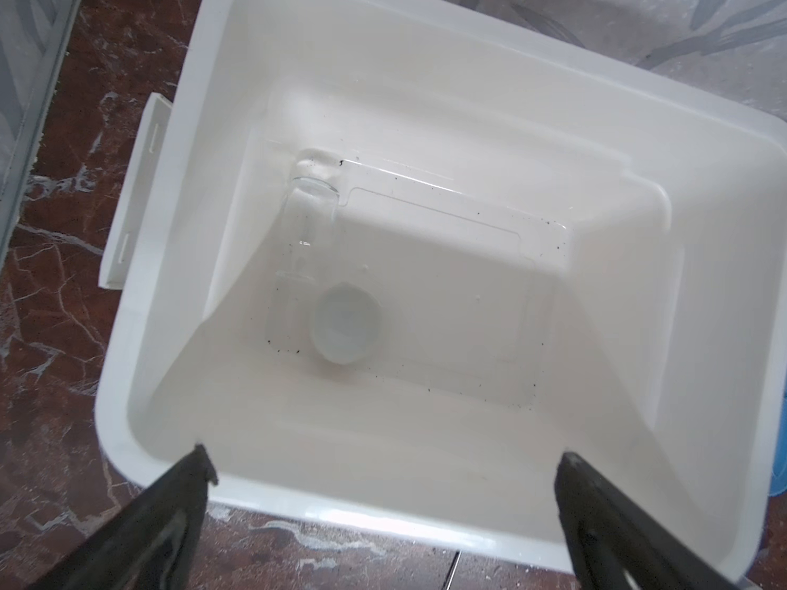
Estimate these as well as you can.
Operator: whats the distance gripper tips -> the small jar at (x=313, y=213)
Report lengths in meters. Tell me briefly.
Robot: About 0.267 meters.
Operator: Would lining up on the round white dish at (x=347, y=323) mean heading right? Write 1 for yes and 0 for no.
Robot: 0
Operator: The round white dish at (x=347, y=323) is how far from the camera, in meters? Tell me briefly.
Robot: About 0.329 meters from the camera.
